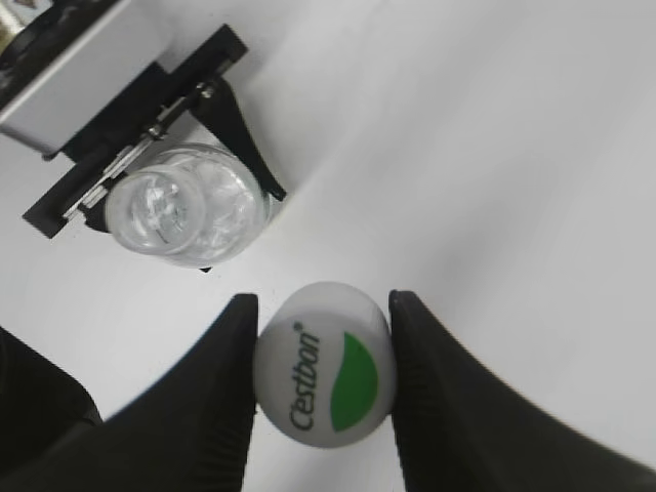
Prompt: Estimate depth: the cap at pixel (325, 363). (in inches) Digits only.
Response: 3.9

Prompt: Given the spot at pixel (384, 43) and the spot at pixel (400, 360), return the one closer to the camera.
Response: spot at pixel (400, 360)

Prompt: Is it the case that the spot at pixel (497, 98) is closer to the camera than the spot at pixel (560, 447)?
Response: no

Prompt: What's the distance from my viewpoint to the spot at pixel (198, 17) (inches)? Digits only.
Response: 12.7

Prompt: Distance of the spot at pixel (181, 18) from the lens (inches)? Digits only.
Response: 12.7

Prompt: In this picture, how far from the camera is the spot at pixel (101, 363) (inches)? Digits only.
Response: 13.5

